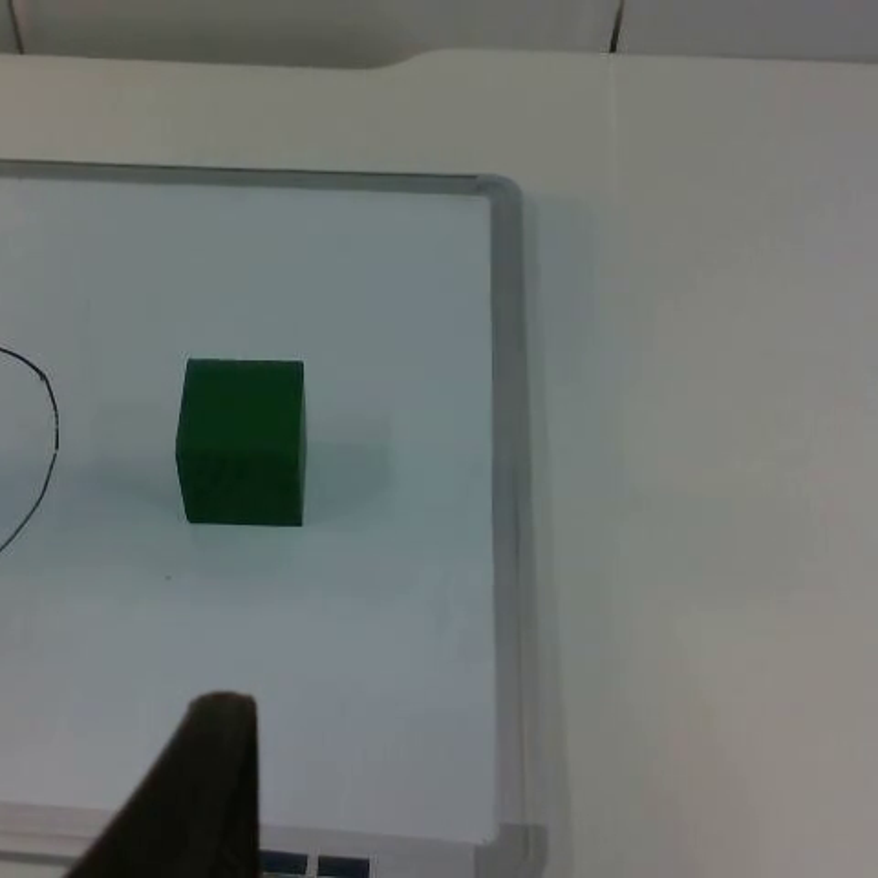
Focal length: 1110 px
[request] If you stood in front of the camera looking at it, would the green cube seen at (x=242, y=443) be on your right?
[reply] Yes.
[request] The green cube seen at (x=242, y=443) should sit in the middle of the final image. Adding canvas is not allowed, only trimming: which side, right or left?
[reply] Right.
